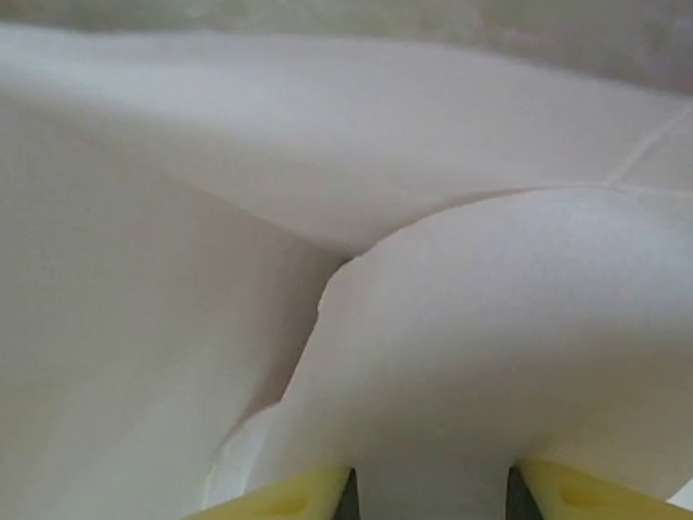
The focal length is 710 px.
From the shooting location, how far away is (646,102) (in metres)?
0.292

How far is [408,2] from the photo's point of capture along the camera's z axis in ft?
1.033

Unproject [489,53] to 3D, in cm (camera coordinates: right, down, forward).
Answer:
(6.4, -9.3, 30.6)

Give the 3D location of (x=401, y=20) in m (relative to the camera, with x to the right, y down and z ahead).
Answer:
(0.025, -0.109, 0.315)

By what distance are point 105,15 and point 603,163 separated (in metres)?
0.242

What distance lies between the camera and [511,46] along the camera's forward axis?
0.999 ft

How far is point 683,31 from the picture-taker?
29.2 cm

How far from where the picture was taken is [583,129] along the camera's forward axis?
29.7 centimetres

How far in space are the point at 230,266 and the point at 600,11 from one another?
19.9 cm

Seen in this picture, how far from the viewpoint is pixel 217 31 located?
0.330 meters

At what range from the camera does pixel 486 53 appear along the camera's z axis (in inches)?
12.05

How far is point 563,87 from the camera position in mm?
300

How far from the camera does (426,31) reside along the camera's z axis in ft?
1.024

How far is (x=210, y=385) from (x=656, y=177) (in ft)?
0.693

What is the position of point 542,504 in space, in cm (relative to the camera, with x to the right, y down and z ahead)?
(2.1, 2.7, 7.6)
